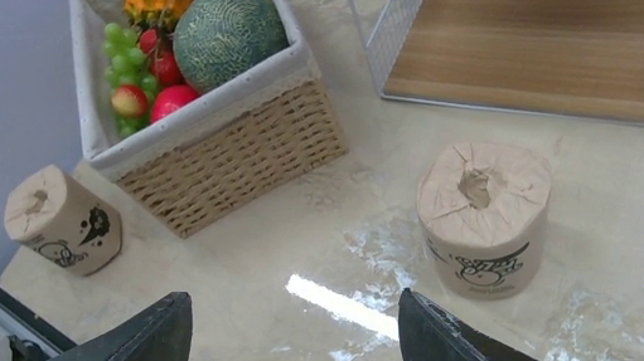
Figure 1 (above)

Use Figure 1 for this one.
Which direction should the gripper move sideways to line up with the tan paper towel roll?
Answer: right
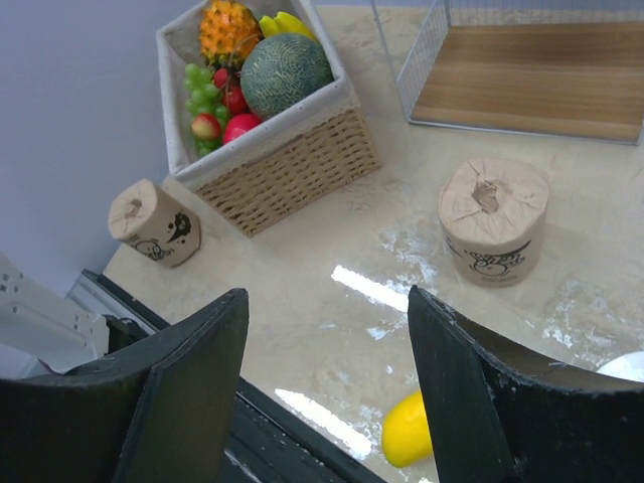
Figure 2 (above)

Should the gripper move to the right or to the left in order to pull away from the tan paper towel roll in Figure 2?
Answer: left
